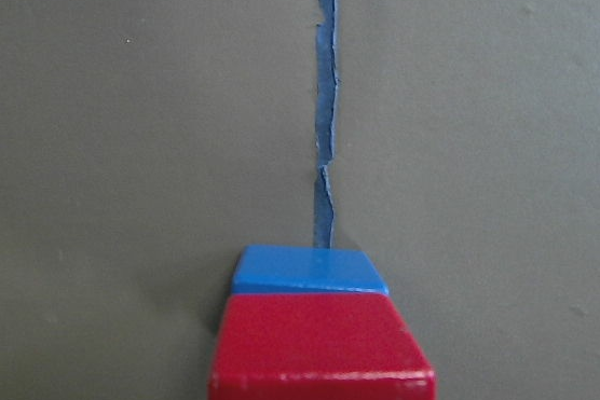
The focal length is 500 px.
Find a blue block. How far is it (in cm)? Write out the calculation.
Pixel: (269, 267)
Endpoints: (238, 268), (377, 270)
Span in pixels = √((377 − 238)² + (270 − 268)²) = 139 px
Physical span ≈ 5.1 cm
Distance from the camera = focal length × physical span ÷ span in pixels = 500 × 5.1 ÷ 139 = 18.3 cm
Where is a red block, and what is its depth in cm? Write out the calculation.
Pixel: (281, 383)
Endpoints: (215, 358), (425, 358)
Span in pixels = 425 − 215 = 210 px
Physical span ≈ 5.1 cm
Distance from the camera = focal length × physical span ÷ span in pixels = 500 × 5.1 ÷ 210 = 12.1 cm
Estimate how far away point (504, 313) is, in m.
0.211
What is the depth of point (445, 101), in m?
0.205
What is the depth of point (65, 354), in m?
0.213
